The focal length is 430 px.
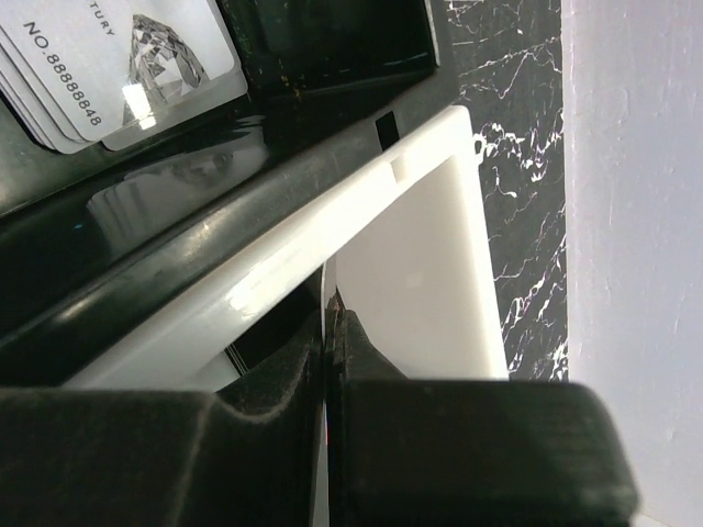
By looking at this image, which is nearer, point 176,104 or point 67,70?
point 67,70

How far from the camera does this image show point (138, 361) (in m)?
0.061

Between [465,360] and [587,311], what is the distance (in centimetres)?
43.1

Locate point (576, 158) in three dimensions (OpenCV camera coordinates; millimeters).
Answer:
(229, -112, 440)

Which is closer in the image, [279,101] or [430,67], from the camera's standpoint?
[430,67]

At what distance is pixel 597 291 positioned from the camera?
495 mm

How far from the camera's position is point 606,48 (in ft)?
1.249

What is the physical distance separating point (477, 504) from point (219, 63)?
5.58 inches

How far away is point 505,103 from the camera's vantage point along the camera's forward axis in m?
0.310

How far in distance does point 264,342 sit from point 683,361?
0.511 metres

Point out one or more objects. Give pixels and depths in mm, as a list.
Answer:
- white tray (428, 253): 139 mm

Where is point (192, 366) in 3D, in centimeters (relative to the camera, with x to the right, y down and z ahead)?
(-2.5, 1.5, 6.7)

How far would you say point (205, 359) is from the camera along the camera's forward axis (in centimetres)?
6.9

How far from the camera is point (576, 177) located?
0.449m

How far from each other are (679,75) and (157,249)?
0.452m

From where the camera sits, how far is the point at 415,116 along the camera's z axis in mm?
102

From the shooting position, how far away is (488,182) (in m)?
0.307

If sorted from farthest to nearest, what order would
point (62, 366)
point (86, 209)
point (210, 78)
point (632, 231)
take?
point (632, 231) > point (210, 78) > point (86, 209) > point (62, 366)
